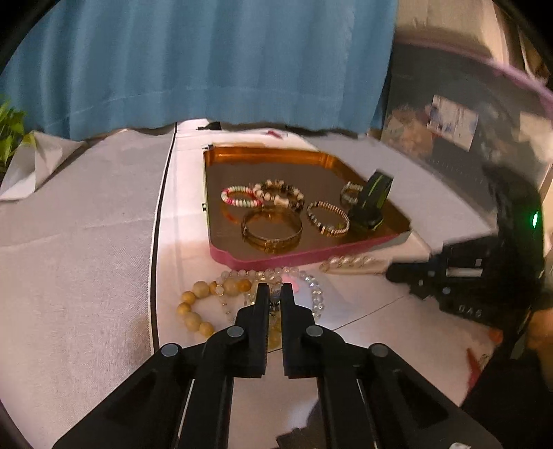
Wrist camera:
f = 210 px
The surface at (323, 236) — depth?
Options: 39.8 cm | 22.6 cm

22.6 cm

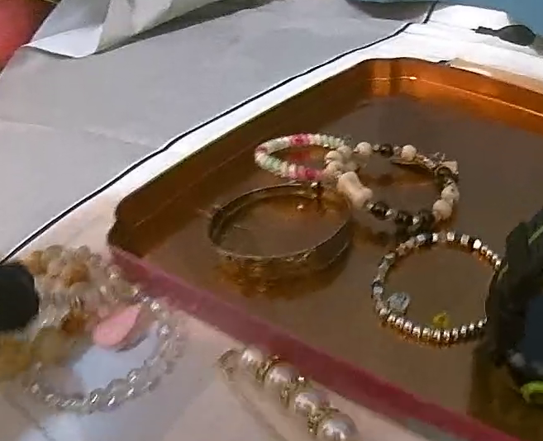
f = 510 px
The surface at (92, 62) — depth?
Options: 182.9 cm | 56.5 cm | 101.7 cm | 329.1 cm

56.5 cm

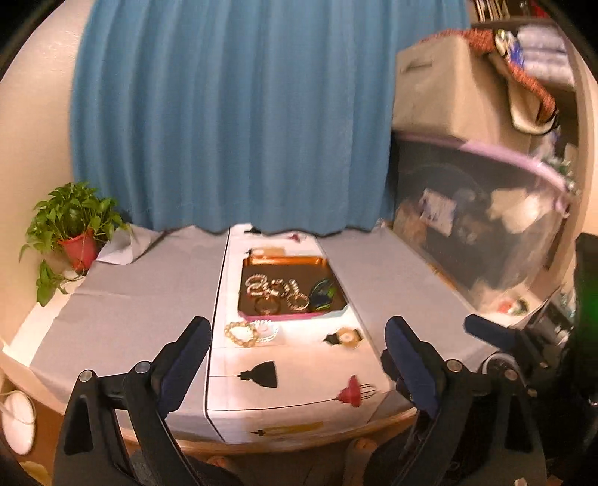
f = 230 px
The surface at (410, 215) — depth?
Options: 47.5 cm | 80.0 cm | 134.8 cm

80.0 cm

